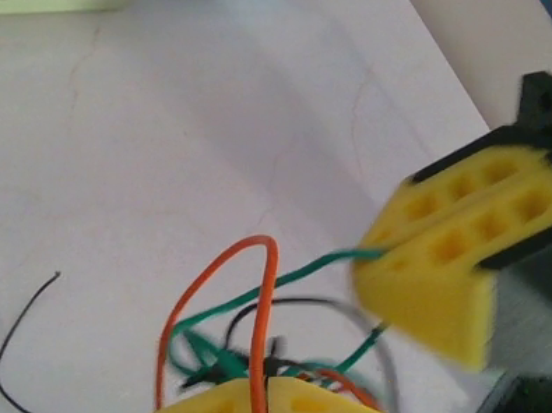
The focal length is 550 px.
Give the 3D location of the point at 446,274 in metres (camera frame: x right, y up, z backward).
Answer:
(0.043, -0.017, -0.142)

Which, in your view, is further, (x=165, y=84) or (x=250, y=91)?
(x=250, y=91)

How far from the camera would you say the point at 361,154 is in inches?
20.66

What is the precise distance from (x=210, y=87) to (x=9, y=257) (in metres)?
0.213

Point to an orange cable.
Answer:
(208, 271)

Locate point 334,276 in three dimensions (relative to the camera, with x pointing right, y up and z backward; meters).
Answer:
(0.045, -0.055, -0.431)

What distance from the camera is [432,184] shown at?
17.2 centimetres

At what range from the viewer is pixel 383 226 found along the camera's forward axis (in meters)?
0.169

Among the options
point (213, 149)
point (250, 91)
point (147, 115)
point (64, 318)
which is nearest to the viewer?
point (64, 318)

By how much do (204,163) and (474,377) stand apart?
30.3cm

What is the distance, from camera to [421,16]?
78.4 cm

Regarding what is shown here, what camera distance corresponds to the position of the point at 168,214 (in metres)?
0.357

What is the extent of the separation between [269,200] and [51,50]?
18.5cm

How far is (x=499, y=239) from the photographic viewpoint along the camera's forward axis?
145mm

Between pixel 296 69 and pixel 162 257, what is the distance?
256 mm

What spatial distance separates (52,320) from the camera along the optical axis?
28.3 cm

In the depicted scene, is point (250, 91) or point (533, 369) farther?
point (250, 91)

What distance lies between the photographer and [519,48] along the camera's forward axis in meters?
0.715
